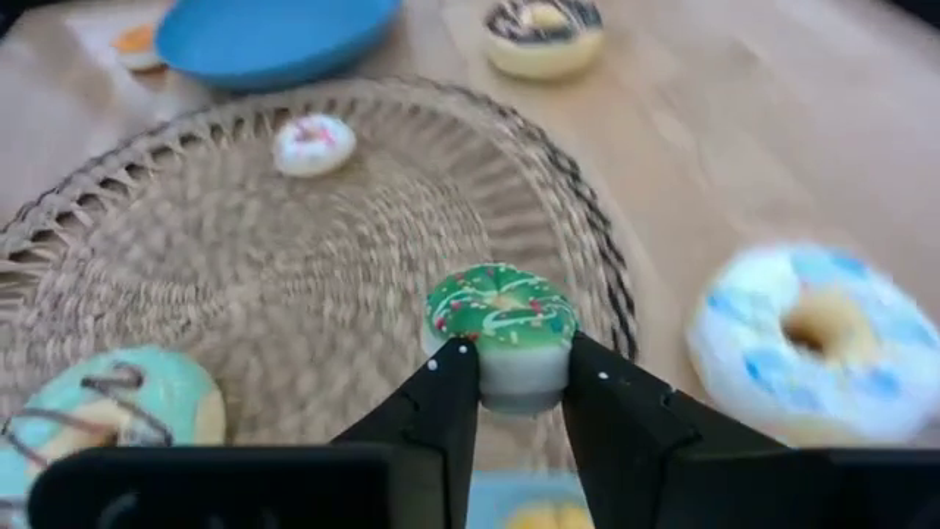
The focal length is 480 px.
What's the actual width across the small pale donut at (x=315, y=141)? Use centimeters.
approx. 4.7 cm
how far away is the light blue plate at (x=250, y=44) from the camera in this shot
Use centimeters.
approx. 39.6 cm
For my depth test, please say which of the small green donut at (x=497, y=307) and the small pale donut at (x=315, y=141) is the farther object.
the small pale donut
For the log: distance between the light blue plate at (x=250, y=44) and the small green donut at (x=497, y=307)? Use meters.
approx. 0.401 m
